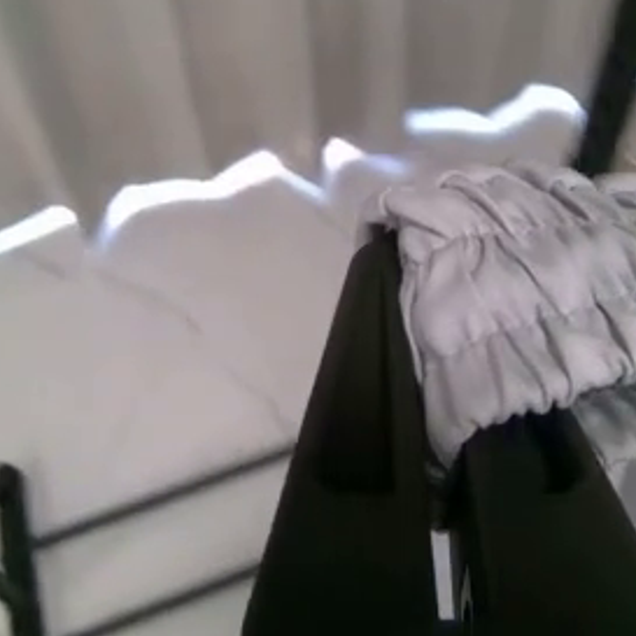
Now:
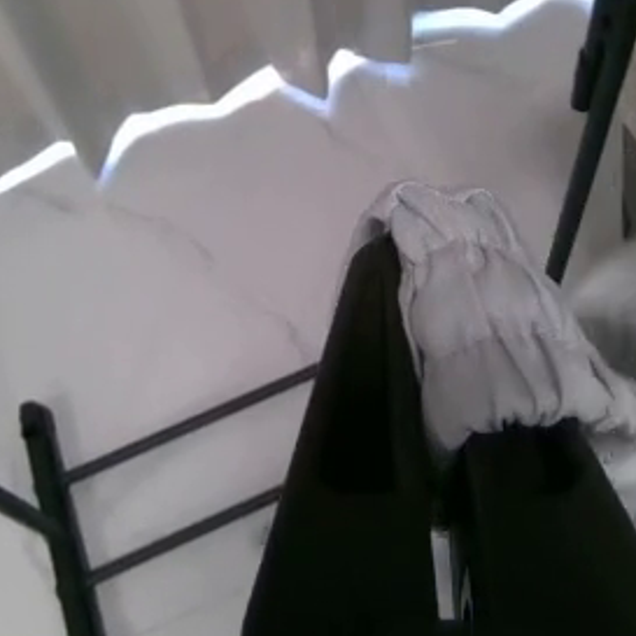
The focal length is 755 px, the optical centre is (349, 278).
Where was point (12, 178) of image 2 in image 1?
[8, 239]
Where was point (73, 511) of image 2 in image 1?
[36, 579]
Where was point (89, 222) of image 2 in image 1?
[81, 287]
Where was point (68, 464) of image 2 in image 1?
[37, 531]
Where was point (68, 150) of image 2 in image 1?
[68, 217]
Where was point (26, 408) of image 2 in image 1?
[0, 470]
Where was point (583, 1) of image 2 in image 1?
[570, 113]
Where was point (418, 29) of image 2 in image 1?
[413, 126]
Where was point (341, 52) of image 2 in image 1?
[335, 141]
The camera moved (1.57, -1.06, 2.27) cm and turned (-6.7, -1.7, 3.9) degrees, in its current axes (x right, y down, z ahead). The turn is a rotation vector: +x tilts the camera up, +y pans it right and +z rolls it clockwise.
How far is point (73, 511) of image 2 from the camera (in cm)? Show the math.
Match in image 1: (36, 579)
Lens distortion: small
Without the rotation = (36, 579) rotated by (6.7, 1.7, -3.9) degrees = (91, 497)
Disparity in x = 91 - 73 = 18 px
Pixels from centre = 91 - 349 = -258 px
Depth = (focal length × move right - pixels from centre × move ahead) / disparity = (755 × 1.57 - (-258) × 2.27) / 18 = (1185.35 - (-585.66)) / 18 = 1771.01 / 18 = 98.4 cm
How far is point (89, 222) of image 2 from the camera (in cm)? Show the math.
Match in image 1: (81, 287)
Lens distortion: small
Without the rotation = (81, 287) rotated by (6.7, 1.7, -3.9) degrees = (103, 216)
Disparity in x = 103 - 89 = 14 px
Pixels from centre = 103 - 349 = -246 px
Depth = (focal length × move right - pixels from centre × move ahead) / disparity = (755 × 1.57 - (-246) × 2.27) / 14 = (1185.35 - (-558.42)) / 14 = 1743.77 / 14 = 124.6 cm
